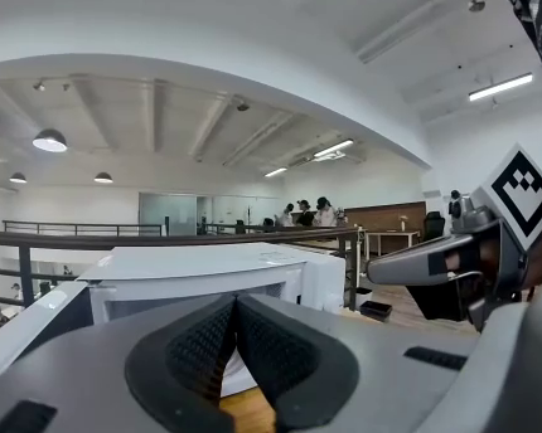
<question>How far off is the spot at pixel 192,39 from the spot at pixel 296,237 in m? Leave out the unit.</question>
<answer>1.65</answer>
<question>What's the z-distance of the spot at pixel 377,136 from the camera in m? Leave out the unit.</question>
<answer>2.30</answer>
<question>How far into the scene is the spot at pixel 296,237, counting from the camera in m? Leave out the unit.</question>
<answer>1.37</answer>
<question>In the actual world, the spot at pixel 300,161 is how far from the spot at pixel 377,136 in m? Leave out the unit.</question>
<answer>2.84</answer>
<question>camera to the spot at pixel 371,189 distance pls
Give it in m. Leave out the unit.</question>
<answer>4.67</answer>
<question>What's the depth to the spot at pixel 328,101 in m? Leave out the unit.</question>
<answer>1.71</answer>
